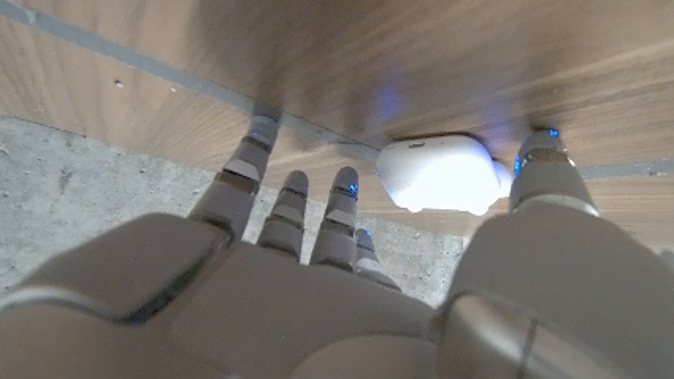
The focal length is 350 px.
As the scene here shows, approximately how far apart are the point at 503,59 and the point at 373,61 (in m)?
0.038

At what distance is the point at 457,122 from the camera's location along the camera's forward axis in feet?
0.458

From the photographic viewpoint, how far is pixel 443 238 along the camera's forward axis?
21.55 inches

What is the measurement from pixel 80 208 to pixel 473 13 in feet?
1.118

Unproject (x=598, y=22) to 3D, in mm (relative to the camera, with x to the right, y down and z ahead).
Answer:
(60, -35, 74)

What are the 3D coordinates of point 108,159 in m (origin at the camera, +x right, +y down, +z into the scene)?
(-0.195, -0.024, 0.325)

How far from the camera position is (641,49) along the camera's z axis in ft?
0.258

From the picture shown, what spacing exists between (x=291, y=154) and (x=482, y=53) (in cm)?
16.4

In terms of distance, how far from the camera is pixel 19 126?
297 mm

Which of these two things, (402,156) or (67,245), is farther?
(67,245)

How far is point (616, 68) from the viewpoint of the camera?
0.087m

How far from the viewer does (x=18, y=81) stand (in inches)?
8.01

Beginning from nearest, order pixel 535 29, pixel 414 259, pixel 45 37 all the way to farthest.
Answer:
1. pixel 535 29
2. pixel 45 37
3. pixel 414 259

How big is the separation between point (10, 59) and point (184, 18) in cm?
11.9

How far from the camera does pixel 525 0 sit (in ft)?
0.240

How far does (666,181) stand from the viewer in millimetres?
154

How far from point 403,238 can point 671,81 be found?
1.408 ft

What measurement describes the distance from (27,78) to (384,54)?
19.4 cm

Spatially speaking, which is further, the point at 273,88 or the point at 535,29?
the point at 273,88

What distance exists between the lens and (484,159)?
0.145 metres

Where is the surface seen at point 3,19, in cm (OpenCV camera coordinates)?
(-11.7, -5.6, 13.6)

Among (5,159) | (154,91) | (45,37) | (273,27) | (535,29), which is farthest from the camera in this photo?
(5,159)

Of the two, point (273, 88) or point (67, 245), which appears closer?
point (273, 88)
